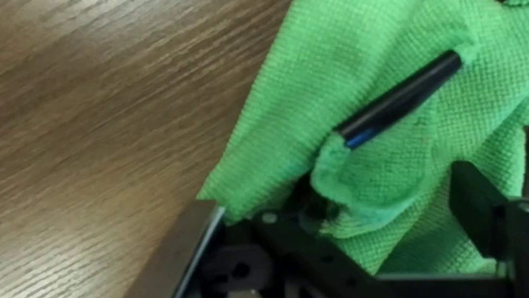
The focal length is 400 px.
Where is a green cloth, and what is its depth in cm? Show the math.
Pixel: (322, 55)
Edges: (274, 39), (525, 158)
Span in the image = √((525 − 274)² + (158 − 39)²) = 278 px
Actual span ≈ 10.4 cm
Depth = focal length × actual span / span in the image = 400 × 10.4 / 278 = 15.0 cm
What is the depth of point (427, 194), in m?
0.16
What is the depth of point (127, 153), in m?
0.15
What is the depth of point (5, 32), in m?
0.14
